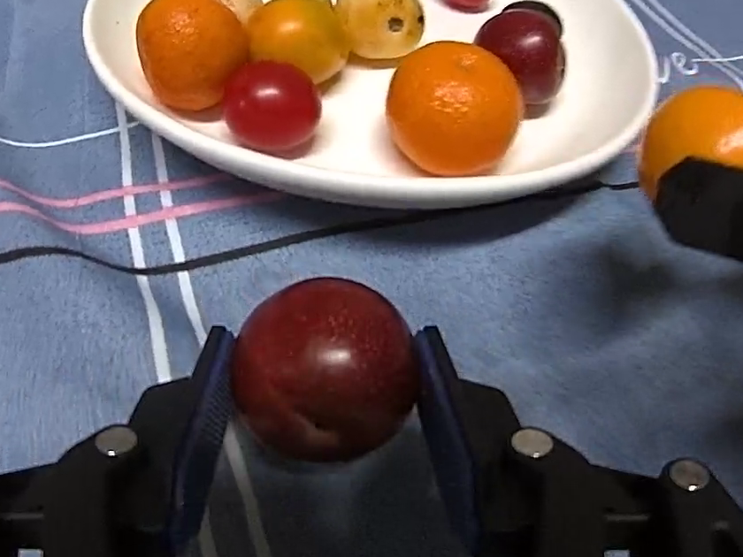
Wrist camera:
**Question:** Which fits the blank to make this false, farther from or closer to: 'the spotted yellow fruit seen at (x=380, y=16) is ___ the camera than the dark red plum'?
[A] closer to [B] farther from
**Answer:** [A]

**Question:** If y counts upward from the bottom of the image, does max(y of the dark red plum, y of the orange-yellow tomato seen at (x=298, y=38)) equal the y of the dark red plum?
[A] no [B] yes
**Answer:** [A]

**Question:** At a constant speed, which of the dark red plum or the orange-yellow tomato seen at (x=298, y=38) would the camera reach sooner if heading straight for it?
[A] the orange-yellow tomato [B] the dark red plum
**Answer:** [B]

